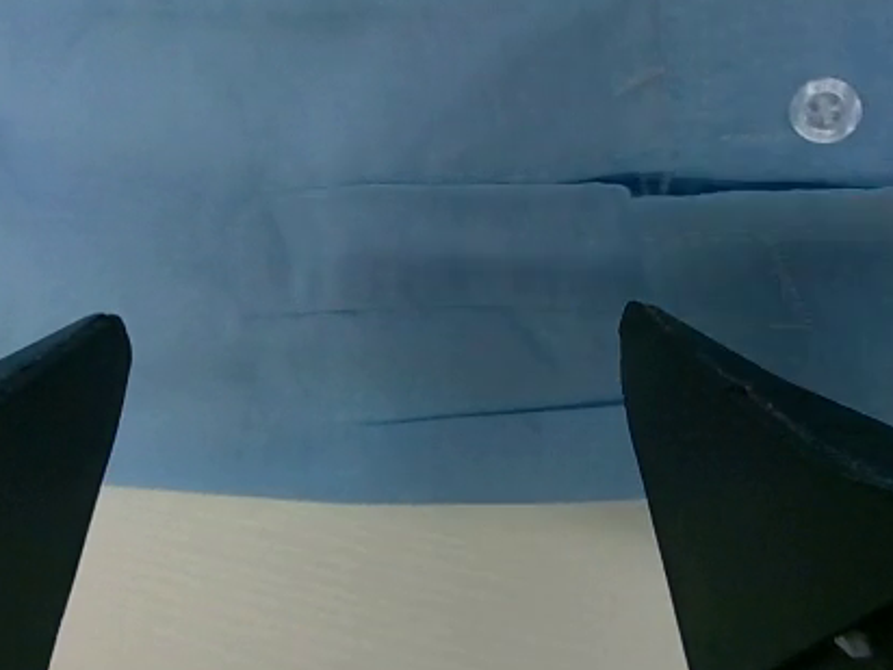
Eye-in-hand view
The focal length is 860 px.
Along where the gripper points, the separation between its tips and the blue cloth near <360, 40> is 0.09 metres.
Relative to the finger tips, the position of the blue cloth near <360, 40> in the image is higher.
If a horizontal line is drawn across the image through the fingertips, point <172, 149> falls above it.
